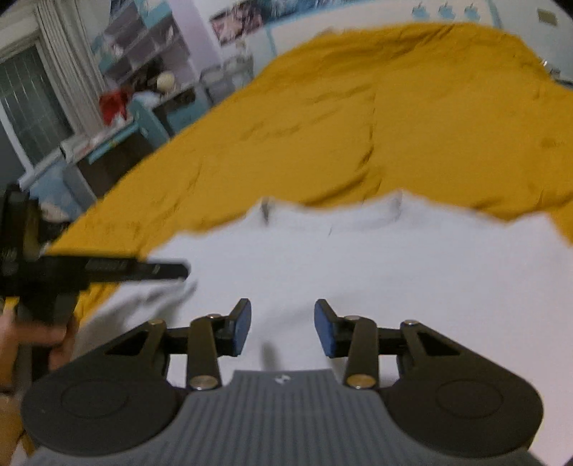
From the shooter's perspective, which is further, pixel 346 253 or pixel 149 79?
pixel 149 79

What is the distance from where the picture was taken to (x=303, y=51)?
122.9 cm

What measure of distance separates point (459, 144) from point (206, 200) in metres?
0.397

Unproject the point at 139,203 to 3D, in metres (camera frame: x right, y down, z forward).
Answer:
(-0.324, -0.086, 0.538)

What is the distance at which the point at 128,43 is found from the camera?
1736mm

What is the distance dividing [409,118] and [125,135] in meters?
2.283

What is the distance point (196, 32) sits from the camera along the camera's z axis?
63.47 inches

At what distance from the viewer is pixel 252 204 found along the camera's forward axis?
35.8cm

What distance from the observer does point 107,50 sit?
1821 mm

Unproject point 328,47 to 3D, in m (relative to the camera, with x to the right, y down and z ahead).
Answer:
(0.233, -1.024, 1.144)

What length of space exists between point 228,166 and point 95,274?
15.06 inches

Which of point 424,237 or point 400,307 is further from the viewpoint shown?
point 424,237

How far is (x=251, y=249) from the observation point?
27.5 cm

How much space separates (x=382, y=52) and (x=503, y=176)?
1173 millimetres

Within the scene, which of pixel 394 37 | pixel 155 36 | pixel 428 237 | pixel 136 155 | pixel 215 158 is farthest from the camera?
pixel 136 155

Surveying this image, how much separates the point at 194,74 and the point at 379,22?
1.438m

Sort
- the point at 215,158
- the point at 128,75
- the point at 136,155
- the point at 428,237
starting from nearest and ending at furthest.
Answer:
the point at 428,237, the point at 215,158, the point at 128,75, the point at 136,155

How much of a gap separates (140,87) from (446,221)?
317.0cm

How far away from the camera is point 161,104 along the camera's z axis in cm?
188.0

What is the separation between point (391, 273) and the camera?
0.193 m

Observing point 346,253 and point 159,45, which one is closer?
point 346,253

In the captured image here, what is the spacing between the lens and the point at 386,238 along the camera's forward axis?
0.224 meters

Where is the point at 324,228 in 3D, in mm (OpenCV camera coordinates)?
(39, -13, 263)
